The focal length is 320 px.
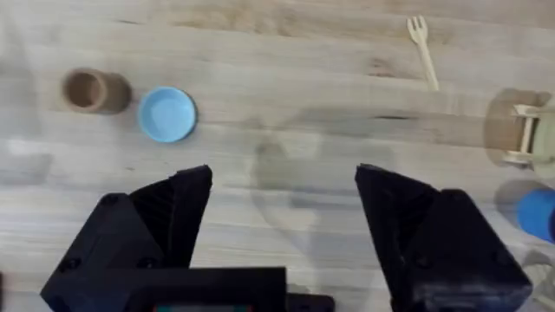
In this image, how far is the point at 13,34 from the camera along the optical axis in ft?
1.469

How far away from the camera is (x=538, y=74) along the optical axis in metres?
0.468

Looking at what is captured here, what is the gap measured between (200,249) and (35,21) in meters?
0.402

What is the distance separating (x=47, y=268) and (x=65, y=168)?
0.498 feet

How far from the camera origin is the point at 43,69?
1.480ft

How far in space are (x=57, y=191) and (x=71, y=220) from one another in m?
0.046

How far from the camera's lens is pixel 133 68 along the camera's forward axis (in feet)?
1.489

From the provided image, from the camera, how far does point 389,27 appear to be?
0.459 m

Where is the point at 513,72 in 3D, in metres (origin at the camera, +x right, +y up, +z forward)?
(0.342, 0.117, 0.467)

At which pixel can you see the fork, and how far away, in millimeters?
[422,47], 458 millimeters

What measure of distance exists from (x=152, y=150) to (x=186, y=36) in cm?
17.1

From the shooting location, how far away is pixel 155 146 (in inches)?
18.15

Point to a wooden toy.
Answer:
(544,138)

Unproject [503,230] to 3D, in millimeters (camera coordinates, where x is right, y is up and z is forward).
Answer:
(338, -120, 483)

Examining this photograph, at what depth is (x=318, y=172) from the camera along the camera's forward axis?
0.469 m

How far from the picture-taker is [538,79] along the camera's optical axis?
468mm
